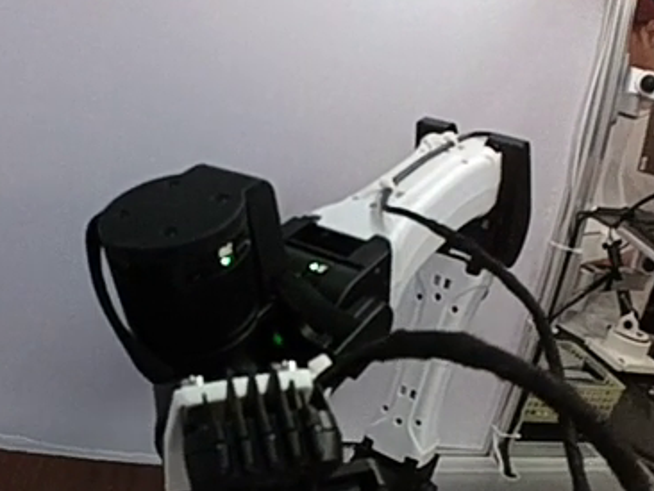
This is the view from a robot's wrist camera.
**Question:** Next: depth of the point at (599, 384) minus depth of the point at (149, 215). Roughly is fine.
**Answer:** 79 cm

**Question:** Give me the depth of the point at (215, 307). Roughly is fine.
**Answer:** 22 cm

**Question:** which of the point at (395, 24) and the point at (651, 381) does the camera see from farther away
**Answer:** the point at (651, 381)

**Question:** depth from camera for the point at (304, 61)
Roughly is fine.
**Answer:** 66 cm

**Question:** Judging from the image, how far is the point at (651, 381) from the point at (304, 61)? Roughly is fine.
**Answer:** 115 cm

**Question:** Quick sanity check: the point at (578, 66) more than 110 cm out from the camera? Write 1 for yes and 0 for no.
**Answer:** 0

**Question:** What distance separates the point at (149, 215) from the point at (395, 24)? Roughly is fine.
**Answer:** 54 cm

